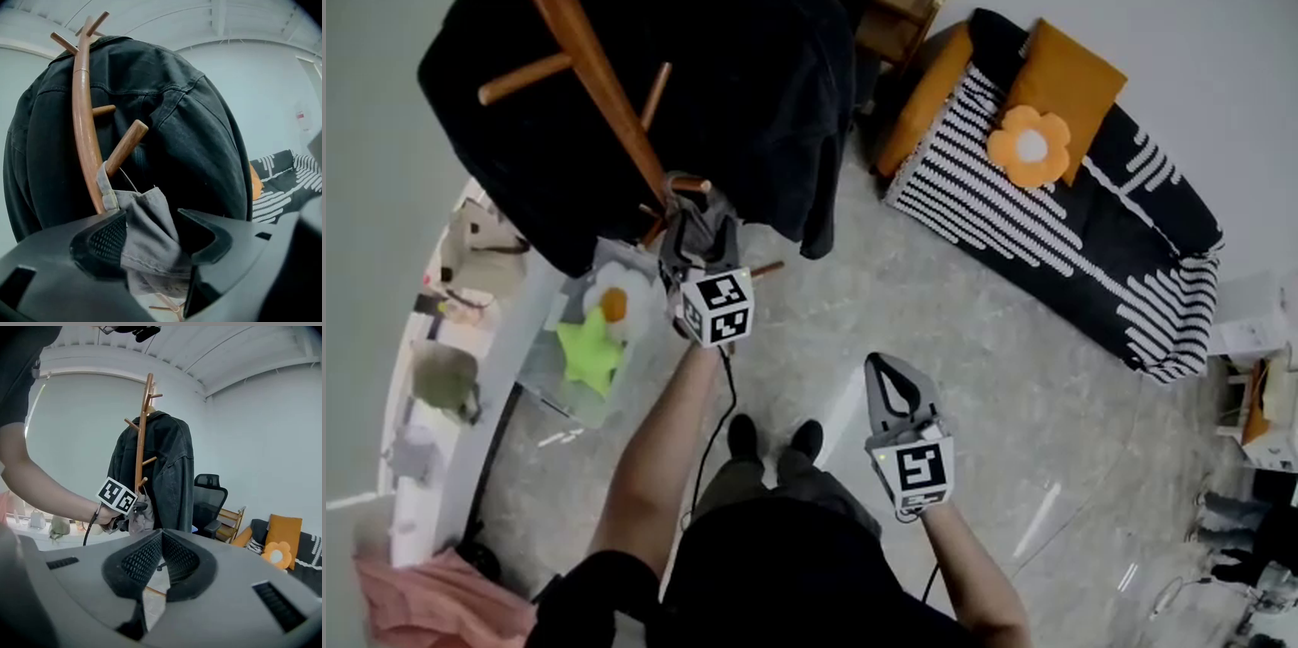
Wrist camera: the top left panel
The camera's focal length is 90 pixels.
**Along the viewing direction, how far away is the surface at column 175, row 108?**
Around 5.3 in.

**Need the camera-distance difference: the surface at column 151, row 118 minus the surface at column 184, row 157.**
1.7 in more distance.

**What's the distance from my viewpoint to the peg at pixel column 126, row 145?**
The camera is 3.8 in from the peg at pixel column 126, row 145.

**Say how far the peg at pixel column 126, row 145 is from the surface at column 96, row 152.**
Roughly 2.3 in in a straight line.

**What's the z-distance of the surface at column 195, row 90 from the camera?**
Around 5.3 in.

**What's the camera depth reading for the surface at column 211, row 132?**
Roughly 4.7 in.

**Camera distance of the surface at column 163, row 113?**
Somewhere near 5.5 in.

